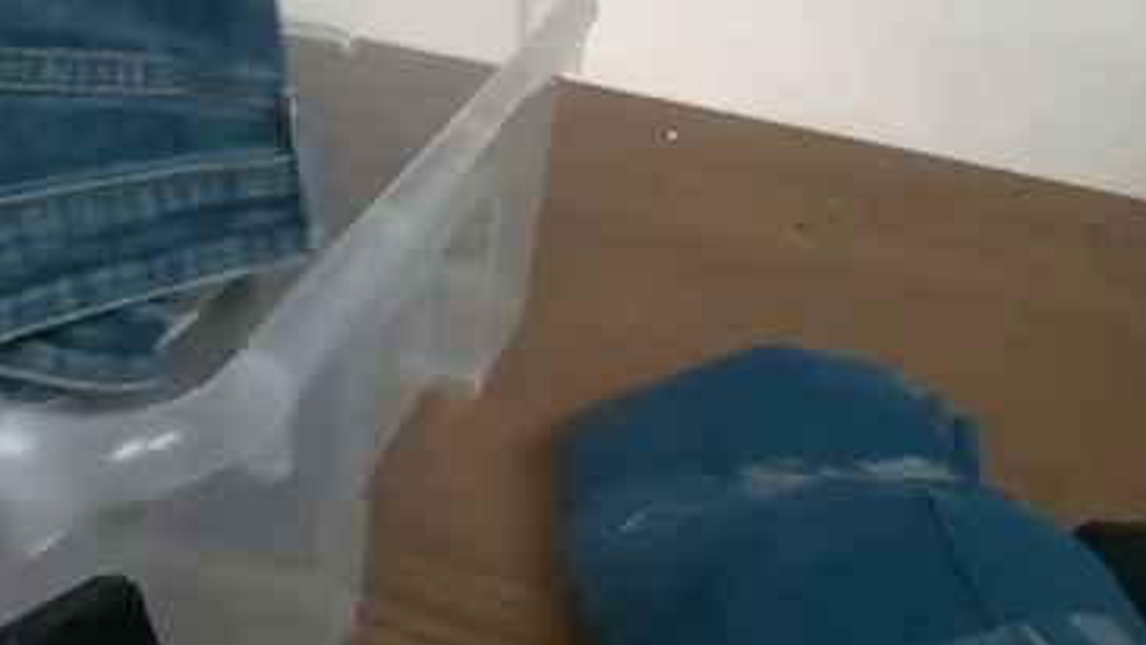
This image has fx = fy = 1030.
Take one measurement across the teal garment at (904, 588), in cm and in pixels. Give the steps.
True size ≈ 13.8 cm
Edges: (571, 588), (1119, 588)
Size in pixels = 1119 - 571 = 548 px
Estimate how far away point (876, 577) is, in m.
0.239
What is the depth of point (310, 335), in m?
0.191
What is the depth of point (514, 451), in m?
0.364
